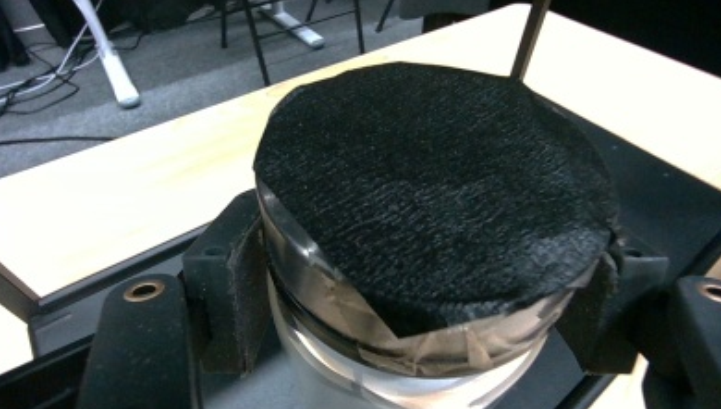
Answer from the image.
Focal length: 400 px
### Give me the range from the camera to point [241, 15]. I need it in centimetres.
Roughly 198.8 centimetres

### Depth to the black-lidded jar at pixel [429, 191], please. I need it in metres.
Roughly 0.063 metres

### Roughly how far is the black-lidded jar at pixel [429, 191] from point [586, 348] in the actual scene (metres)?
Roughly 0.051 metres

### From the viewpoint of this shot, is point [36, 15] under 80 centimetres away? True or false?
False

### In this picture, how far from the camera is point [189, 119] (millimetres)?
Roughly 349 millimetres

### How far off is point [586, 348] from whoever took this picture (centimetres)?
Roughly 8.1 centimetres

